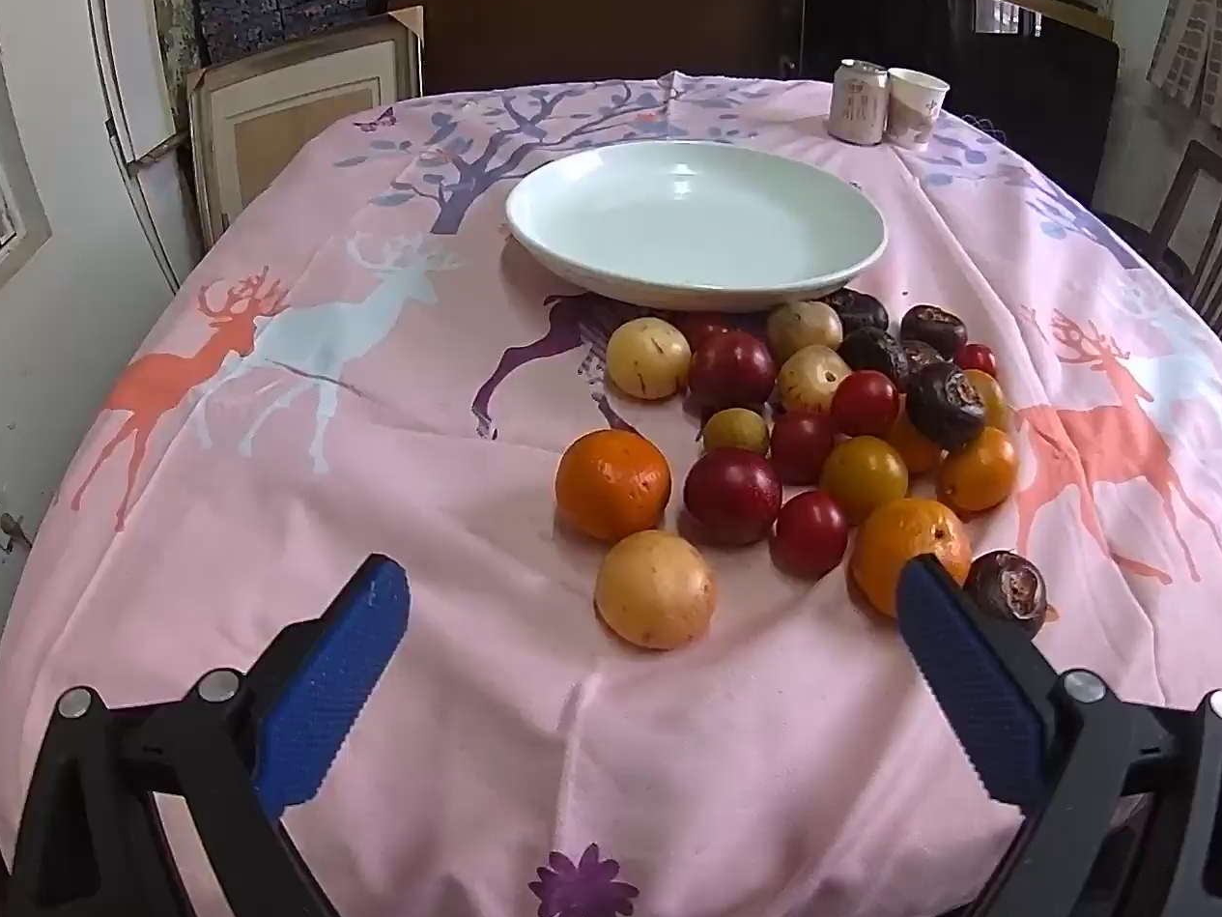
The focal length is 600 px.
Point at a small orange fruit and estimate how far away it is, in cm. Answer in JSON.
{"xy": [978, 476], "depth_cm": 23.2}
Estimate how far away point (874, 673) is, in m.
0.185
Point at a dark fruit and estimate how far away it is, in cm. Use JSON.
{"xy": [1005, 581], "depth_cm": 19.0}
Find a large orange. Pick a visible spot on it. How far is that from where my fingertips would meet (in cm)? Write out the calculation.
Where the fingertips would meet: at (649, 551), depth ≈ 13.1 cm
Large orange: at (612, 476), depth ≈ 21.8 cm
Forward = object depth - fingertip depth = 21.8 - 13.1 = 8.7 cm
Right of the fingertips ≈ -1.4 cm
Down from the fingertips ≈ -0.5 cm
Distance = √(forward² + right² + down²) = √(8.7² + (-1.4)² + (-0.5)²) = 8.8 cm
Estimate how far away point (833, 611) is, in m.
0.204
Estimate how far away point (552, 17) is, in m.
1.117
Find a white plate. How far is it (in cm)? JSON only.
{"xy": [731, 228], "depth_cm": 41.5}
